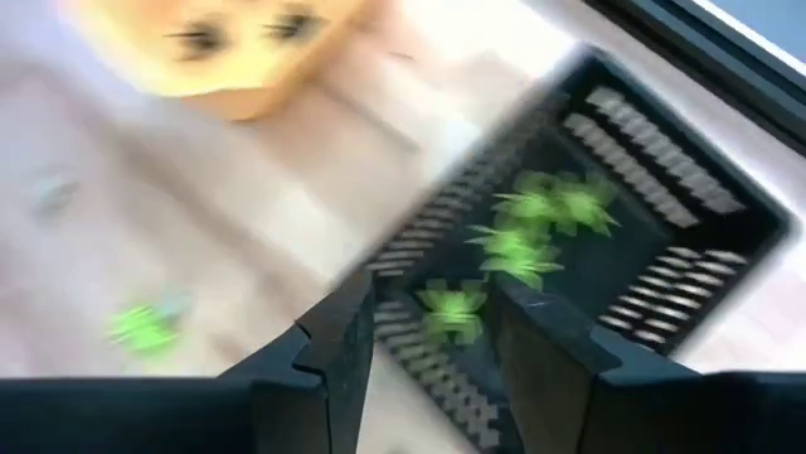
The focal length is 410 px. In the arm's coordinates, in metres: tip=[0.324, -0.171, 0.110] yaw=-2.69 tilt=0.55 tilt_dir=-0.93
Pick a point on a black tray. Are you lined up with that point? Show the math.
Black tray: at (630, 240)
Where the gripper would land: (445, 294)
Error right in the image ≈ 0.095 m
Error up in the image ≈ 0.027 m
Image right, in the arm's axes = (cos(yaw), sin(yaw)) = (cos(-2.69), sin(-2.69)) = (-0.900, -0.436)
Image up, in the arm's axes = (-sin(yaw), cos(yaw)) = (0.436, -0.900)
Move = error right × image right + error up × image up = 0.095 × (-0.900, -0.436) + 0.027 × (0.436, -0.900) = (-0.074, -0.066) m
New position = tip + move = (0.324, -0.171) + (-0.074, -0.066) = (0.250, -0.237) m
Distance to move = √((-0.074)² + (-0.066)²) = 0.099 m
Lined up (within 0.02 m)? 0.099 ≥ 0.02, so no
